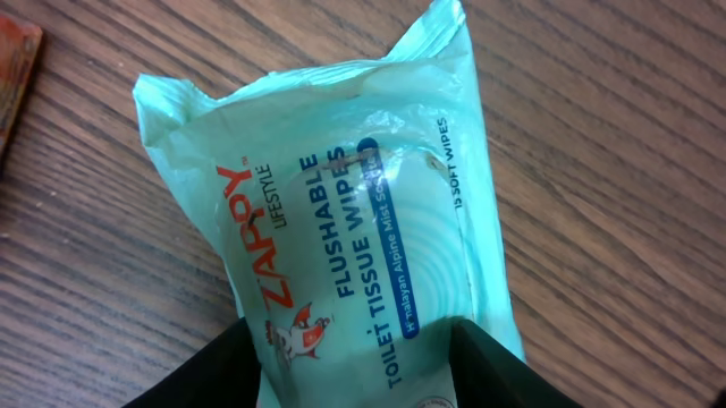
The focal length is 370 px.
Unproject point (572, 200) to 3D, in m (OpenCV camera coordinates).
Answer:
(0.068, -0.001, 0.118)

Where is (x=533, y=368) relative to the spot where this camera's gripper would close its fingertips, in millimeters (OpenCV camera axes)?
(57, 20, 25)

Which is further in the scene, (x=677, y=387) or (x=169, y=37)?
(x=677, y=387)

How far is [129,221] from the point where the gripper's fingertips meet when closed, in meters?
0.067

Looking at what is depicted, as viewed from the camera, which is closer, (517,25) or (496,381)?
(496,381)

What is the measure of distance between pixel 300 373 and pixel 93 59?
9.1 cm

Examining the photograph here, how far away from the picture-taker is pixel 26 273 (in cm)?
9.2

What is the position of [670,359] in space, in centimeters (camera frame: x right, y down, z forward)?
(11.0, 5.6, 12.9)

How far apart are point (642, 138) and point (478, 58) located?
0.064 m

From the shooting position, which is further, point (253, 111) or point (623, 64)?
point (623, 64)

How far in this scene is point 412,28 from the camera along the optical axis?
0.093 meters

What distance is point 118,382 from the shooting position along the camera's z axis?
0.097m

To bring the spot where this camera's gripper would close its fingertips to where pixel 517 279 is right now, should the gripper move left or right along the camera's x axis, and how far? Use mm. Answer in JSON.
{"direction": "right", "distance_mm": 50}

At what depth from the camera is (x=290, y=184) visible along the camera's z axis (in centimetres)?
7.4

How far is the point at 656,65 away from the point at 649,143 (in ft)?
0.084

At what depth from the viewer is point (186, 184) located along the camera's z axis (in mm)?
75

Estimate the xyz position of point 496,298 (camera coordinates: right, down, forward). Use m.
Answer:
(0.036, 0.026, 0.098)

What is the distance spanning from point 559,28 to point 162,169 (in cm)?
11.9

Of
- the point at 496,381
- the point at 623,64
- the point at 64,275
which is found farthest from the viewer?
the point at 623,64

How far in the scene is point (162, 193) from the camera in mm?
96

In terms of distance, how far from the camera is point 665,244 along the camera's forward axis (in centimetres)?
12.6

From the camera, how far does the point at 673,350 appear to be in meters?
0.129

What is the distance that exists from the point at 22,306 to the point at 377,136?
0.323 feet

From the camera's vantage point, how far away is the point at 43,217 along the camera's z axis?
9.1 centimetres

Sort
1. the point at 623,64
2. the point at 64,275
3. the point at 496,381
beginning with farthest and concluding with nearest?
the point at 623,64 > the point at 64,275 > the point at 496,381

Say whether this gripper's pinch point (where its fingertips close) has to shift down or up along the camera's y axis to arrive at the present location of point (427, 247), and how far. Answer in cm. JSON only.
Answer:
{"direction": "up", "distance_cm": 2.5}
